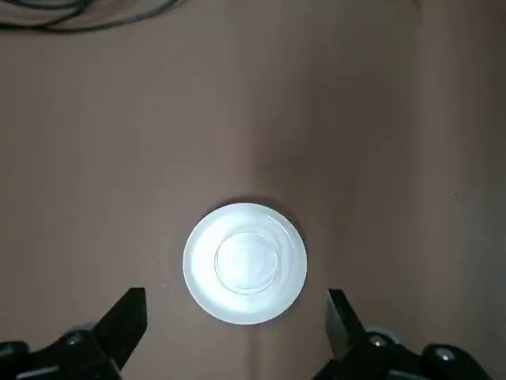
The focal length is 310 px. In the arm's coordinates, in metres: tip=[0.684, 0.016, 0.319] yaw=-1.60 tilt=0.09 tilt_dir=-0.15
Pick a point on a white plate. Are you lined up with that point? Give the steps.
White plate: at (245, 259)
Spot straight below the gripper: (250, 219)
Error right in the image ≈ -0.008 m
Error up in the image ≈ -0.061 m
Image right, in the arm's axes = (cos(yaw), sin(yaw)) = (cos(-1.60), sin(-1.60)) = (-0.029, -1.000)
Image up, in the arm's axes = (-sin(yaw), cos(yaw)) = (1.000, -0.029)
Move = error right * image right + error up * image up = -0.008 * (-0.029, -1.000) + (-0.061) * (1.000, -0.029) = (-0.061, 0.010) m
New position = tip + move = (0.684, 0.016) + (-0.061, 0.010) = (0.623, 0.026) m
Distance to move = sqrt((-0.061)^2 + 0.010^2) = 0.062 m
Lined up (within 0.02 m)? 0.062 >= 0.02, so no
